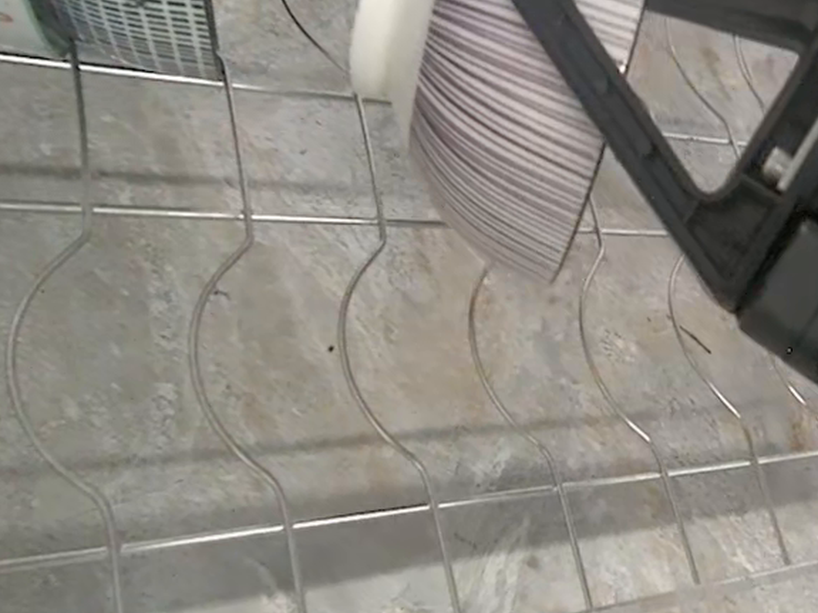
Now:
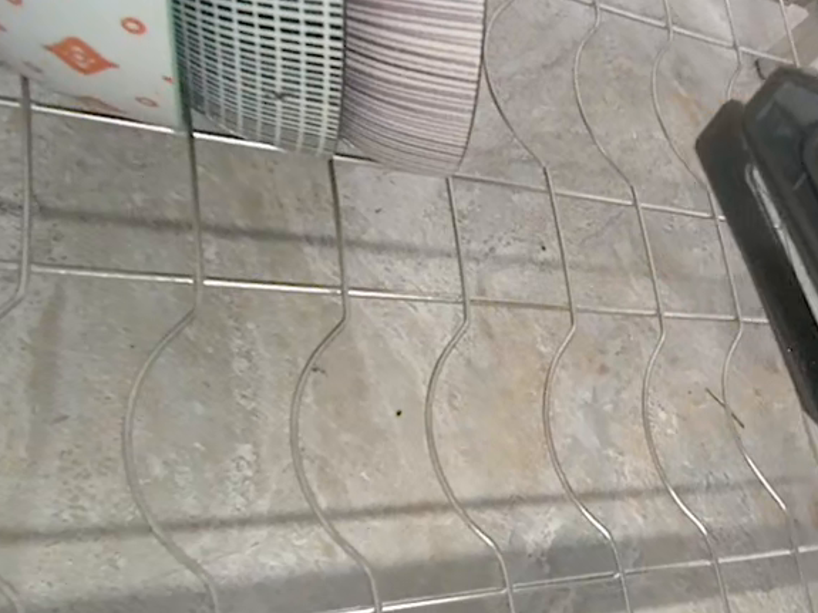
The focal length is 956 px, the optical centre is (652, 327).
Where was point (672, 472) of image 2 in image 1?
[631, 399]
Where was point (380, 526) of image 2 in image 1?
[314, 460]
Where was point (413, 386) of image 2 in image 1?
[345, 321]
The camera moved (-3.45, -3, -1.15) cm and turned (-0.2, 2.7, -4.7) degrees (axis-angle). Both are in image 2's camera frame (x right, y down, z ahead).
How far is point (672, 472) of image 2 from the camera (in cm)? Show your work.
In image 1: (631, 399)
Lens distortion: small, but non-square pixels can throw off triangulation
Depth by eye ≈ 36.9 cm
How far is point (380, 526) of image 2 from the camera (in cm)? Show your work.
In image 1: (314, 460)
Lens distortion: small, but non-square pixels can throw off triangulation
Depth by eye ≈ 29.4 cm
